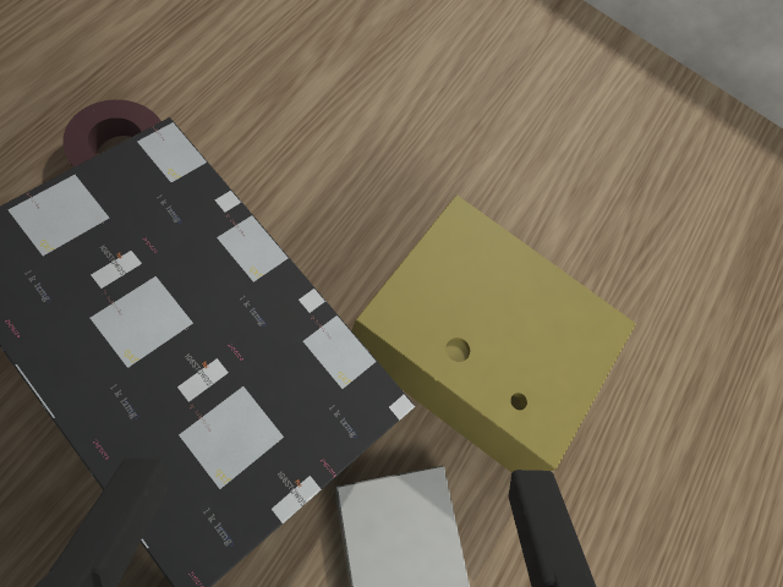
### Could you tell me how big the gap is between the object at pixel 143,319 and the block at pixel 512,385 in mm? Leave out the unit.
14

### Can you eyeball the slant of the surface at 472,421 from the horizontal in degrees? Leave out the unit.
90

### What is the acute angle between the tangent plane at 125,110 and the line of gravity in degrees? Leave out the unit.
90

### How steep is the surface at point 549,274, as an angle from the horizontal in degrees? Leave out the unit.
0

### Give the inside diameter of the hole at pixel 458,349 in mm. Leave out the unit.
14

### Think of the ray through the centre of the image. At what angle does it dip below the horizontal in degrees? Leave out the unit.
67

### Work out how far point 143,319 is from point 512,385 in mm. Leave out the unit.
187

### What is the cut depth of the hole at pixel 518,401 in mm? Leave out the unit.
9

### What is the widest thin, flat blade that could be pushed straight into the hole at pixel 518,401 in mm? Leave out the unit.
9

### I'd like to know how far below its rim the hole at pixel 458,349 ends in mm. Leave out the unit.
4

